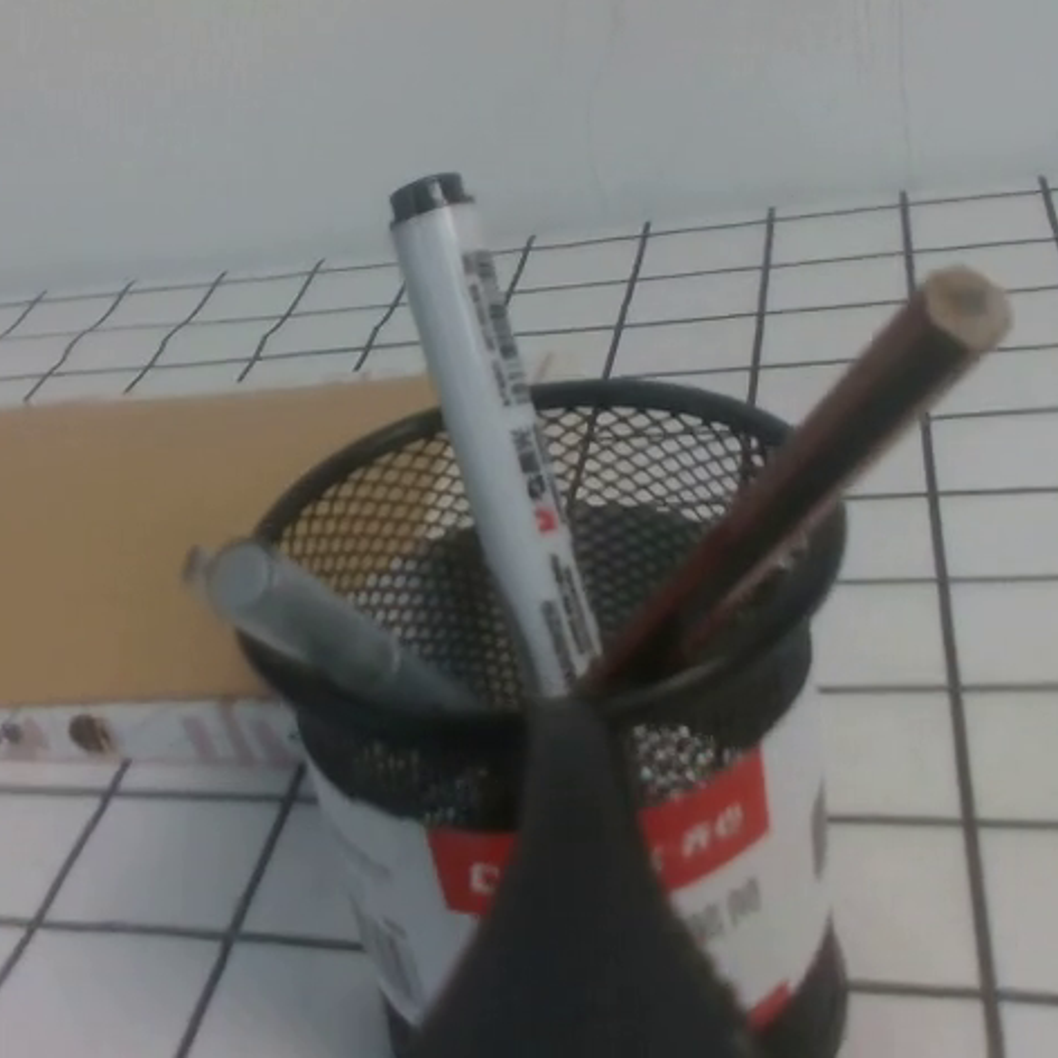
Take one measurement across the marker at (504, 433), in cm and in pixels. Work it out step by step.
Actual size ≈ 1.4 cm
Endpoints: (453, 448), (537, 424)
Size in pixels = √((537 - 453)² + (448 - 424)²) = 87 px
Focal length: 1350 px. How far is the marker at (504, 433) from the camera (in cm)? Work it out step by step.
Distance = focal length · actual size / size in pixels = 1350 · 1.4 / 87 = 21.7 cm
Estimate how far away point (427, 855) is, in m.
0.19
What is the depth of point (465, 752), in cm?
17.5
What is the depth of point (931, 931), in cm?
24.4
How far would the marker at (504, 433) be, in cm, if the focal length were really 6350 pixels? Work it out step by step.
Distance = focal length · actual size / size in pixels = 6350 · 1.4 / 87 = 102.2 cm
